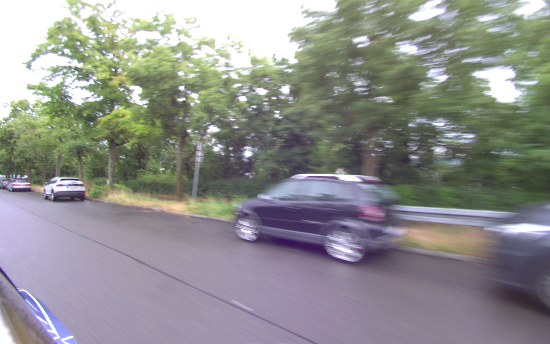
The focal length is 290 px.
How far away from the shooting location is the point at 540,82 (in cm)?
932

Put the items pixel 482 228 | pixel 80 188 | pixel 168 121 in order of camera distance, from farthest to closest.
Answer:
pixel 80 188, pixel 168 121, pixel 482 228

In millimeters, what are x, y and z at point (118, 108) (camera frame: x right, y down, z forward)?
(-10648, -4258, 19986)

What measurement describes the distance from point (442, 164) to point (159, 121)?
40.9ft

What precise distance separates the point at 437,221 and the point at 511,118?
5.37 meters

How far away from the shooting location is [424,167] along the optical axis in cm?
1202

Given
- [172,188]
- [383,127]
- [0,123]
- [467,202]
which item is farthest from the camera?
[0,123]

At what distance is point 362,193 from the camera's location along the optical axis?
194 inches

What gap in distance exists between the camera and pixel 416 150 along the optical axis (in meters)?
13.3

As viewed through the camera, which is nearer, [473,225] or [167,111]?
[473,225]

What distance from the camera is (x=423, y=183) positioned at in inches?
414

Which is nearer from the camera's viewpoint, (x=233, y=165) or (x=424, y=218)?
(x=424, y=218)

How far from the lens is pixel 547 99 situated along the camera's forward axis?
8.14m

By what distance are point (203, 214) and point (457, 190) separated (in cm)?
867

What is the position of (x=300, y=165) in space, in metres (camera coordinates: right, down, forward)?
(1.42, -0.24, 13.49)

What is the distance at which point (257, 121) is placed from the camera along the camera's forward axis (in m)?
12.5

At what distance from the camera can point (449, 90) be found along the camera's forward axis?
5919 mm

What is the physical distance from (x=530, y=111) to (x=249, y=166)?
549 inches

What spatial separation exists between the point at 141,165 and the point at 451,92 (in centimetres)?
2695

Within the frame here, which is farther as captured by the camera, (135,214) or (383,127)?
(135,214)

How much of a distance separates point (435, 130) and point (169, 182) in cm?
1845

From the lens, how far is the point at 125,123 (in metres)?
15.7

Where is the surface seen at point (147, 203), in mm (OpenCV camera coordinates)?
(-6336, 1597, 14663)
